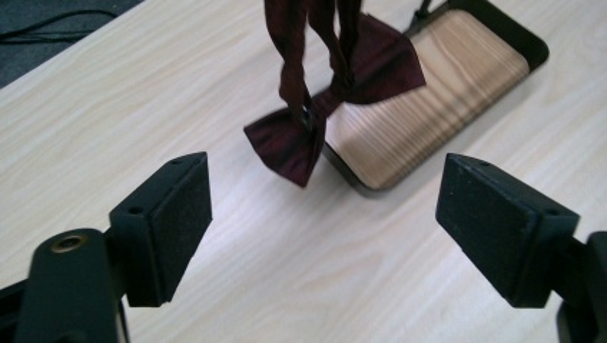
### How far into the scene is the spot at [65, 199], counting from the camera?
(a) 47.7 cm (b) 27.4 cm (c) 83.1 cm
b

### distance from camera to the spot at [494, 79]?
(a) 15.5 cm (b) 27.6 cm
b

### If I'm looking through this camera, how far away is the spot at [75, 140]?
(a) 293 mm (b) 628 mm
a

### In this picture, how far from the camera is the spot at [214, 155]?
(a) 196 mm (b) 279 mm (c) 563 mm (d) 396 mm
b

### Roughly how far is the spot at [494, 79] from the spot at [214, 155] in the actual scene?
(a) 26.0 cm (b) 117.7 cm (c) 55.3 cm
a

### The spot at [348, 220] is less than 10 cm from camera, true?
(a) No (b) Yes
a

